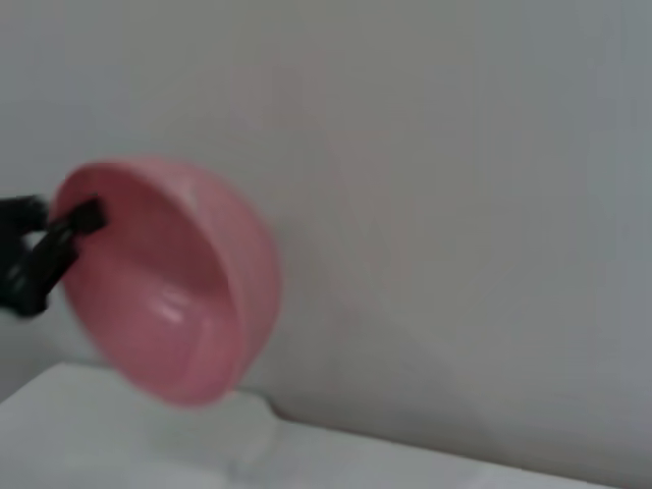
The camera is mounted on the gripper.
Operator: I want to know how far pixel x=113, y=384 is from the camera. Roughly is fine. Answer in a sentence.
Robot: Along the camera's viewing axis, pixel x=113, y=384 is 735mm out.
